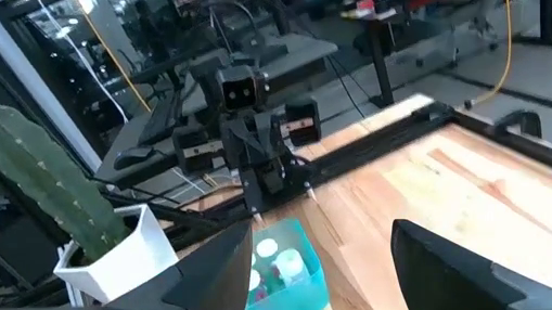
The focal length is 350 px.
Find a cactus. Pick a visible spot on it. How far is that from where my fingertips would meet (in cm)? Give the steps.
Where the fingertips would meet: pixel (327, 233), depth ~ 10.9 cm
Cactus: pixel (31, 160), depth ~ 41.8 cm
Forward = object depth - fingertip depth = 41.8 - 10.9 = 30.9 cm
Right of the fingertips ~ -32.5 cm
Down from the fingertips ~ -3.3 cm
Straight-line distance = sqrt(forward**2 + right**2 + down**2) = sqrt(30.9**2 + (-32.5)**2 + (-3.3)**2) = 45.0 cm
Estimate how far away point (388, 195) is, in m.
0.56
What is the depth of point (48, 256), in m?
2.59
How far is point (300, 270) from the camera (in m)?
0.41
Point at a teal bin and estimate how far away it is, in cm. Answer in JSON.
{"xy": [290, 297], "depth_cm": 39.9}
